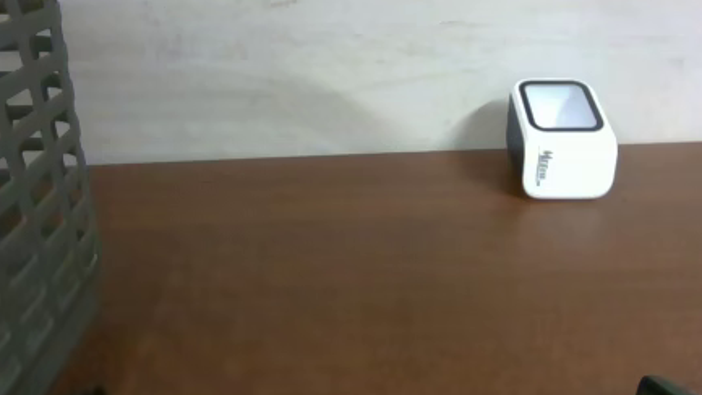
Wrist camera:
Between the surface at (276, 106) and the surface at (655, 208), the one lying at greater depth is the surface at (276, 106).
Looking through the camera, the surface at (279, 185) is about 22.5in away.
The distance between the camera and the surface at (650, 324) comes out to 14.0in.
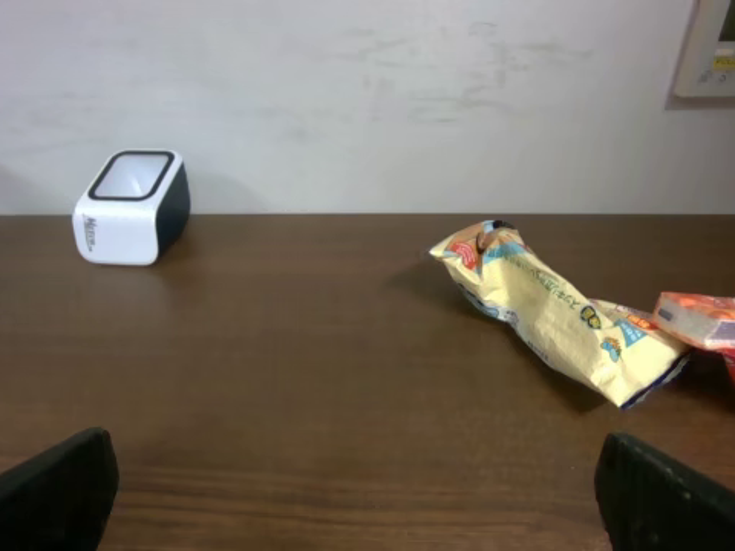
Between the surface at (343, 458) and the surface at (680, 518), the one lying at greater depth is the surface at (343, 458).
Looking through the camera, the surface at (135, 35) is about 21.2in away.
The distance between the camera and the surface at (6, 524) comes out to 2.6in.
